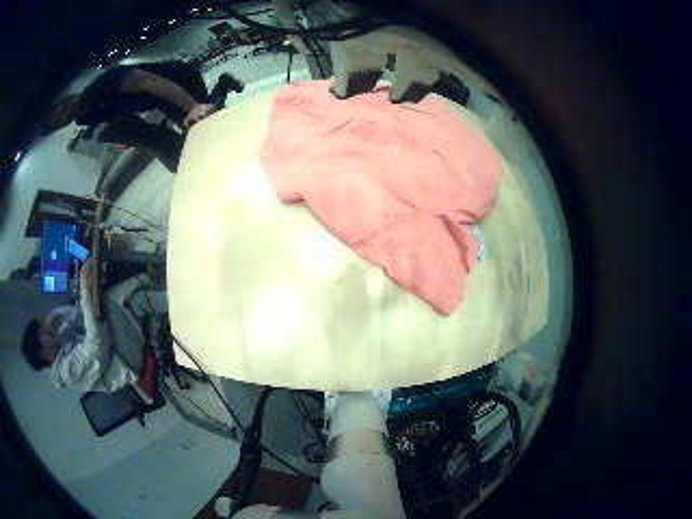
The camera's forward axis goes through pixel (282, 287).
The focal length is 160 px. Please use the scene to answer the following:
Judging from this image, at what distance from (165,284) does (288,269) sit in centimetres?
152.6

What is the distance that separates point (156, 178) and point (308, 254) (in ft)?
8.591

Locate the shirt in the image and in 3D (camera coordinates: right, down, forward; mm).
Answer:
(390, 184), at (179, -172, 209)

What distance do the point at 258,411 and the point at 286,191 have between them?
37.9cm

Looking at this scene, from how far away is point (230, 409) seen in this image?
25.6 centimetres

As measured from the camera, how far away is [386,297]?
222mm

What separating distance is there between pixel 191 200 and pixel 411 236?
0.468 m

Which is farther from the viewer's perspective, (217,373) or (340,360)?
(217,373)

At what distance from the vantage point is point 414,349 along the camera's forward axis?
0.206m

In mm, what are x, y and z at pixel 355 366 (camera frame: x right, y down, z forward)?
(119, 129, 235)

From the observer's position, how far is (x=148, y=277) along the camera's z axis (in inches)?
35.66

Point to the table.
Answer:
[282, 303]

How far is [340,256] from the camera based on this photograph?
0.792ft

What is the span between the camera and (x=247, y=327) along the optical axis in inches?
11.42

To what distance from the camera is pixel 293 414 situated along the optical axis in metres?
0.441

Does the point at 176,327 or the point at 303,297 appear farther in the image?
the point at 176,327

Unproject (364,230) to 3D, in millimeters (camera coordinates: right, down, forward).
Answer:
(121, -85, 216)

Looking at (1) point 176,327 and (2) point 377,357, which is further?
(1) point 176,327

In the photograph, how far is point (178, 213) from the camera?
349 millimetres
